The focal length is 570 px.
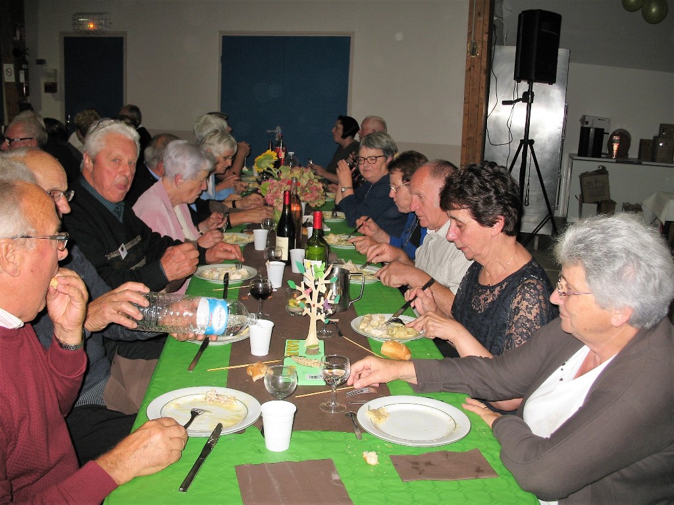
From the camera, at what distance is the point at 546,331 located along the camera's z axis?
1708 mm

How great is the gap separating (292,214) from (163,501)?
2.45m

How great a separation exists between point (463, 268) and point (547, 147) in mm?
5514

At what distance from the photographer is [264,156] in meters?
4.77

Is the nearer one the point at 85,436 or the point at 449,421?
the point at 449,421

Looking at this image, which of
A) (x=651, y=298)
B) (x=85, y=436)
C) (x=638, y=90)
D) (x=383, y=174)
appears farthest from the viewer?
(x=638, y=90)

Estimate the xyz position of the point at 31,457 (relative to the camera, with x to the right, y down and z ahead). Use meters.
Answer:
(-0.73, 0.49, 1.35)

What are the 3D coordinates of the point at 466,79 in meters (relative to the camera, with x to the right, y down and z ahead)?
(1.89, -2.52, 8.23)

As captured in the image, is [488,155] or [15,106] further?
[15,106]

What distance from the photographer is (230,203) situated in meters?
5.32

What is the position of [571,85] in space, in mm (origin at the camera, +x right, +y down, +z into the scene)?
(3785, -2691, 9125)

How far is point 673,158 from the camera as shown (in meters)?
8.27

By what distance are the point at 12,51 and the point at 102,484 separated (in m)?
10.4

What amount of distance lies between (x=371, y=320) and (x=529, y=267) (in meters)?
0.63

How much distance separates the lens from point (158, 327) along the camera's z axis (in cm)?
203

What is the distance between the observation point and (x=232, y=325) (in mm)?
2080

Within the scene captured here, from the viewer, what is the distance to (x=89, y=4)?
31.4 ft

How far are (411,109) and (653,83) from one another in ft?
12.9

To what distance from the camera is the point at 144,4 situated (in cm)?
947

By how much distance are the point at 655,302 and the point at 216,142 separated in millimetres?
4086

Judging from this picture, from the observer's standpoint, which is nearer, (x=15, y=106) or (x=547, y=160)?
(x=547, y=160)

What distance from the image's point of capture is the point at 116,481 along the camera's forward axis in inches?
47.8

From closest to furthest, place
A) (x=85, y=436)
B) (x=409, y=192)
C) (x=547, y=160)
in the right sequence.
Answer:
(x=85, y=436)
(x=409, y=192)
(x=547, y=160)
